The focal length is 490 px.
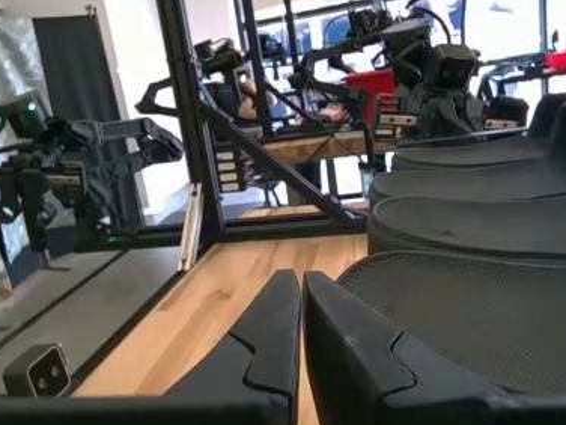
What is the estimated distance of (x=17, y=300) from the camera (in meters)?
3.080

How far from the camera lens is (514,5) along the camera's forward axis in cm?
339.4

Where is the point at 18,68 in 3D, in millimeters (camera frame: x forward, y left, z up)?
(3039, 1698, 923)

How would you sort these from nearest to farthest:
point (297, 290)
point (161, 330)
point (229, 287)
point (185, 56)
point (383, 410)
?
point (383, 410), point (297, 290), point (161, 330), point (229, 287), point (185, 56)

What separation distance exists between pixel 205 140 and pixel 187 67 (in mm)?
119

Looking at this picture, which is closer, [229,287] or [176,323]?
[176,323]

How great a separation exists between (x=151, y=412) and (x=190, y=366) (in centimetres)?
44.6

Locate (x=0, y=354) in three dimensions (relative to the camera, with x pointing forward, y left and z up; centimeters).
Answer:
(246.1, 146.0, -73.6)

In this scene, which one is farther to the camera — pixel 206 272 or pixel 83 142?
pixel 83 142

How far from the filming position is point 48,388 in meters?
0.424

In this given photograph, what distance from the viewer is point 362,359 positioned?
0.067 meters

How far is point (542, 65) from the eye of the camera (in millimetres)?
3298

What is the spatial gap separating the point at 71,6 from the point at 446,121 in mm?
3498

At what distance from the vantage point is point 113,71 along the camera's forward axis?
133.97 inches

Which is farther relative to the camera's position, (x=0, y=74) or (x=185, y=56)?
(x=0, y=74)

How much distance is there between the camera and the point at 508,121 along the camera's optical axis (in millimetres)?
580

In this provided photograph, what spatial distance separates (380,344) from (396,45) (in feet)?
1.956

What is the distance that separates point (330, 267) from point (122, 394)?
0.323m

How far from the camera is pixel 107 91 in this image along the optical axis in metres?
3.407

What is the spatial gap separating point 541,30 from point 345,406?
13.081 feet

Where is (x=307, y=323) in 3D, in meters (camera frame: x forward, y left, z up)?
(0.091, -0.004, -0.020)

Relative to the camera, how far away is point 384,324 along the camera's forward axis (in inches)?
3.08

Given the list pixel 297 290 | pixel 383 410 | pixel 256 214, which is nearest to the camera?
pixel 383 410
